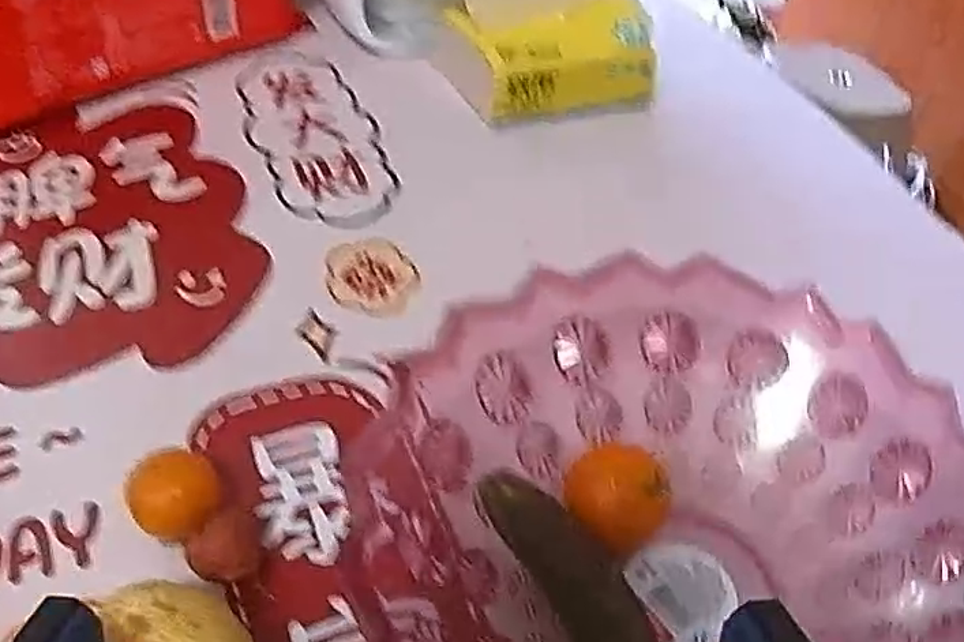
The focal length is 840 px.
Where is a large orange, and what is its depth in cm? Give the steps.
Position in the image: (614, 490)
Edge pixels: (585, 526), (655, 457)
Size in pixels = √((655 − 585)² + (526 − 457)²) = 98 px
True size ≈ 3.9 cm
Distance from the camera = focal length × true size / size in pixels = 840 × 3.9 / 98 = 33.4 cm
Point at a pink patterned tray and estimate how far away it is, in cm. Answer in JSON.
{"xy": [833, 490], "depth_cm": 33.4}
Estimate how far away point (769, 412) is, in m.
0.35
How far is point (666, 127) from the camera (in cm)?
56.2
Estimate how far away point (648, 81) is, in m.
0.56
